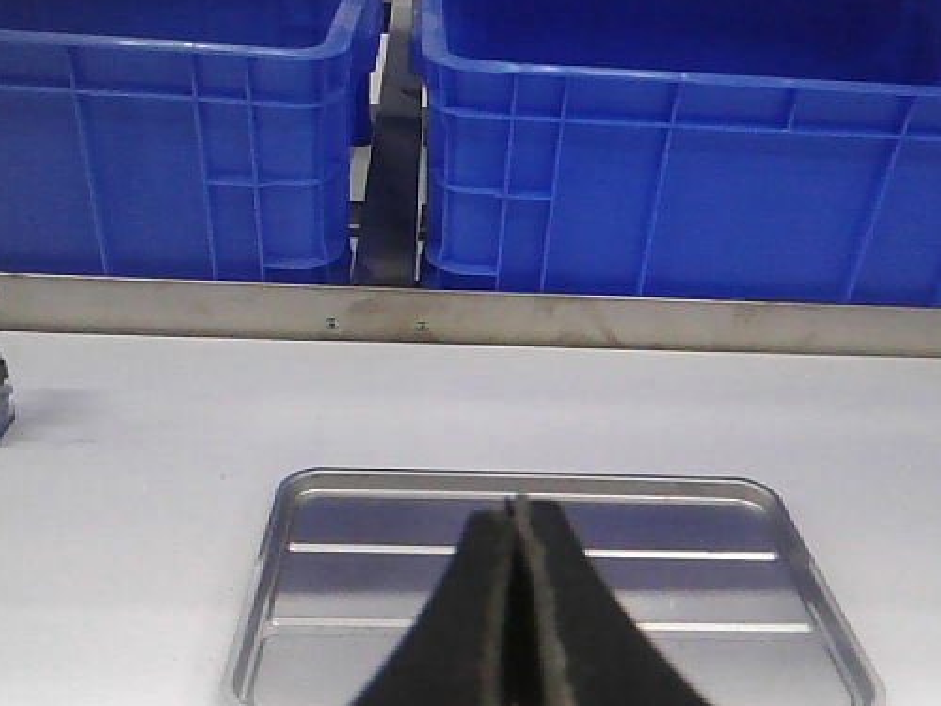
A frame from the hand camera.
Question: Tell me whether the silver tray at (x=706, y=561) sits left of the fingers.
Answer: nope

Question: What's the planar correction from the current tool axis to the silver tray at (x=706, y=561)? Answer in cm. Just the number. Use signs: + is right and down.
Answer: 8.7, 17.2

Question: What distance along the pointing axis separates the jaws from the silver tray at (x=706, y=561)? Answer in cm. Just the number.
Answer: 25.1

